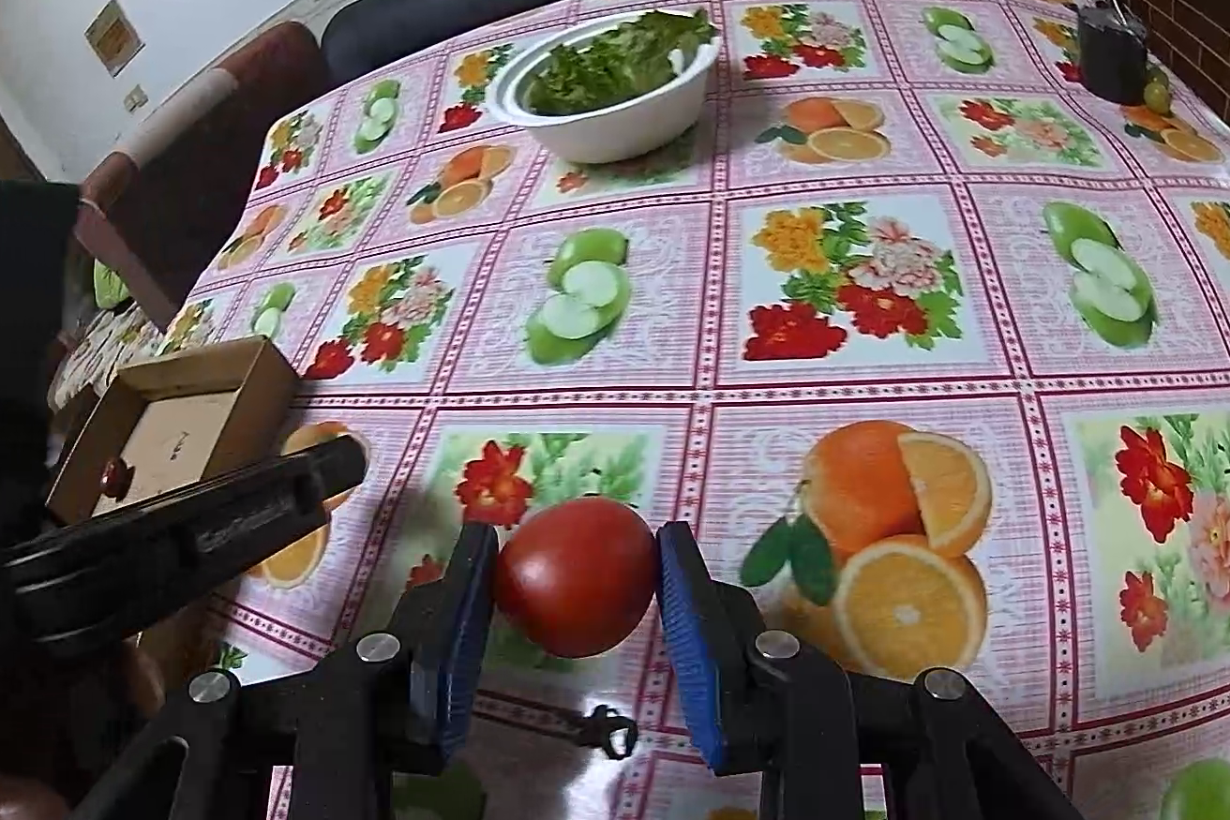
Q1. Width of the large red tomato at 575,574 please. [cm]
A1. ~3.3 centimetres

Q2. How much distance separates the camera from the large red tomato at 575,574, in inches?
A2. ~4.1 inches

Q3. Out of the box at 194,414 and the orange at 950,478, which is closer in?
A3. the orange

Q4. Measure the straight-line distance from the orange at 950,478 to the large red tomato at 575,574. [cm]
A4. ~12.9 centimetres

